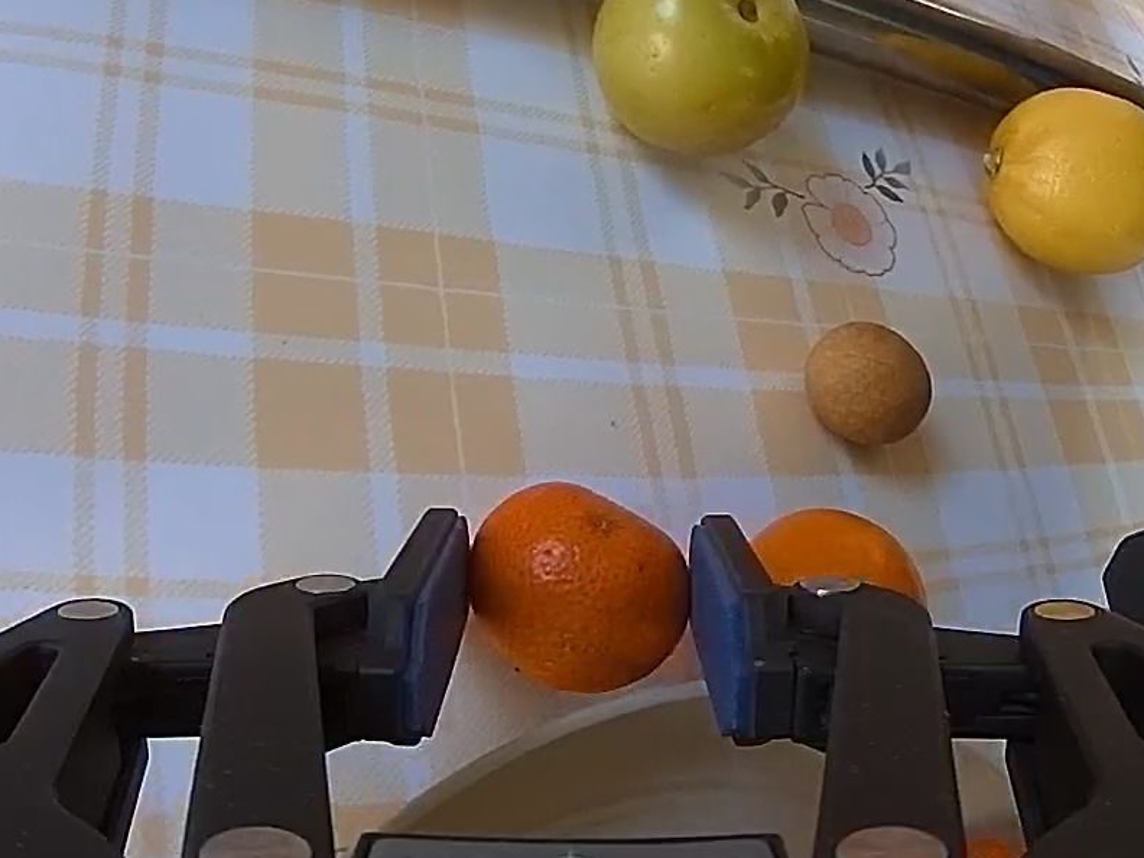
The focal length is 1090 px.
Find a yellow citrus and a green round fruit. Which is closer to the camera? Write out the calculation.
Yellow citrus: at (1085, 182), depth ~ 27.1 cm
Green round fruit: at (698, 49), depth ~ 22.2 cm
Compare the depths: 22.2 < 27.1
Closer to the camera: green round fruit
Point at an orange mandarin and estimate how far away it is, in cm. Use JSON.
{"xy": [579, 627], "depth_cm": 13.4}
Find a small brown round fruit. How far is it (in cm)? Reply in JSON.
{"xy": [868, 384], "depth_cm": 21.9}
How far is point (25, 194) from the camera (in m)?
0.17
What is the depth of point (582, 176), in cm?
23.4
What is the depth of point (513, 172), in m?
0.23
